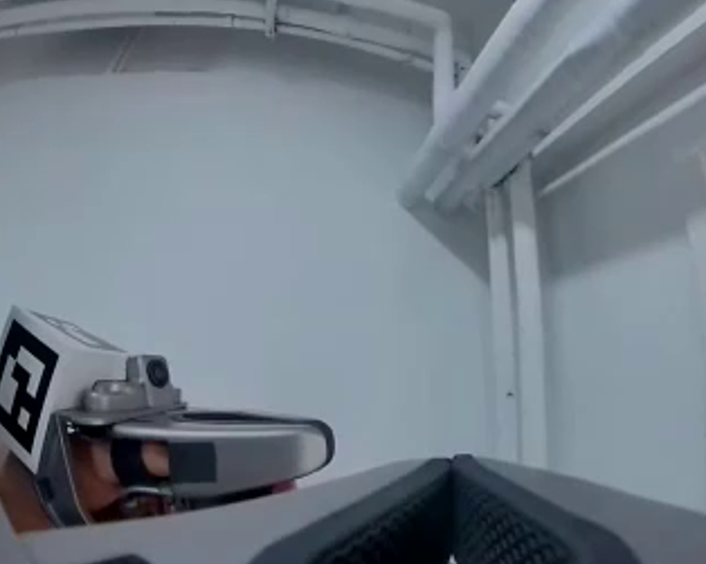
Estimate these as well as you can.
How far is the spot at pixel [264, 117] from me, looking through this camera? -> 165.2 centimeters or so.
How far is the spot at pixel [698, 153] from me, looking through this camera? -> 59.5 centimeters or so.
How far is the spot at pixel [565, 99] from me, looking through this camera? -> 79.0 centimeters or so.
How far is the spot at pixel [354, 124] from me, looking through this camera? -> 171.5 centimeters or so.
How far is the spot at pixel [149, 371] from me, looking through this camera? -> 20.7 centimeters or so.
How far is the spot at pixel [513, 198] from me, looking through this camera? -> 118.9 centimeters or so.
